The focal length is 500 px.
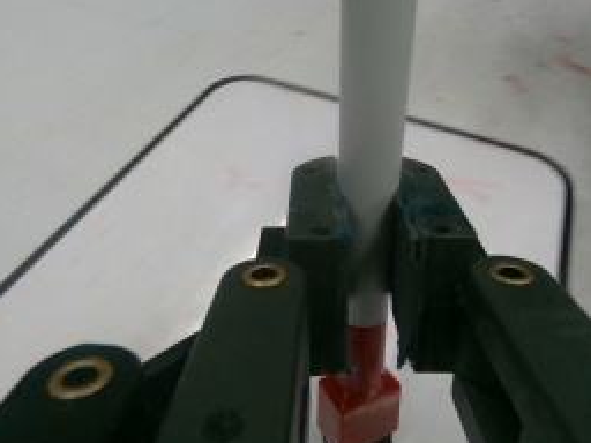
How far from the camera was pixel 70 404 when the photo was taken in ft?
0.186

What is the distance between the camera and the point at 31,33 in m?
0.272

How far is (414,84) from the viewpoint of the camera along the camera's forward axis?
24.7 centimetres

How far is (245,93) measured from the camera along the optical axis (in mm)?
233

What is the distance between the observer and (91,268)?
6.38 inches

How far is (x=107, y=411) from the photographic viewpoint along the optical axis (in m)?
0.055

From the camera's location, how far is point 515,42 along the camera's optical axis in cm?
28.1

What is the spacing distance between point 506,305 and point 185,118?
18.0 centimetres

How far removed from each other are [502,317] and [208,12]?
0.278 m

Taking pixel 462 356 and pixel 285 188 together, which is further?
pixel 285 188

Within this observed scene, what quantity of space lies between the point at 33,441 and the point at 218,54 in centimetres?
23.7

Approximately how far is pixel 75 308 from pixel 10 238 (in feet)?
0.137

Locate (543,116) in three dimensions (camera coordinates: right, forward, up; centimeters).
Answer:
(11.8, 22.9, 5.0)

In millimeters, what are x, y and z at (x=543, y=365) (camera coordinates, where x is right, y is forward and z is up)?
(28, 54, -16)

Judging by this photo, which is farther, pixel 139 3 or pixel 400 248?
pixel 139 3

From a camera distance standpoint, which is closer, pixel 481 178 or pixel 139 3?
pixel 481 178

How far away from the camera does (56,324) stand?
148 millimetres
